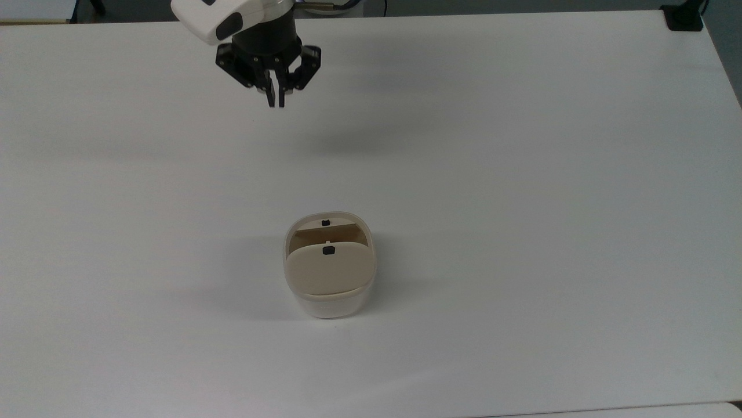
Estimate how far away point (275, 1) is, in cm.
52.8
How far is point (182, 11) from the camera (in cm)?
51.6
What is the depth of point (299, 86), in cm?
67.9
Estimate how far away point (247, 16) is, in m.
0.525
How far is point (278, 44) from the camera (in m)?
0.587
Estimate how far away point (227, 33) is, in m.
0.525
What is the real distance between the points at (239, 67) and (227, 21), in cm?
14.6
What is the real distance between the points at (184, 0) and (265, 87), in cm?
17.7
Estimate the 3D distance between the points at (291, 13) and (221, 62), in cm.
11.7
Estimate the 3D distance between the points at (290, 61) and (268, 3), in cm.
11.9
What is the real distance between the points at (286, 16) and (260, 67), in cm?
9.1
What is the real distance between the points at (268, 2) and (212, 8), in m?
0.055
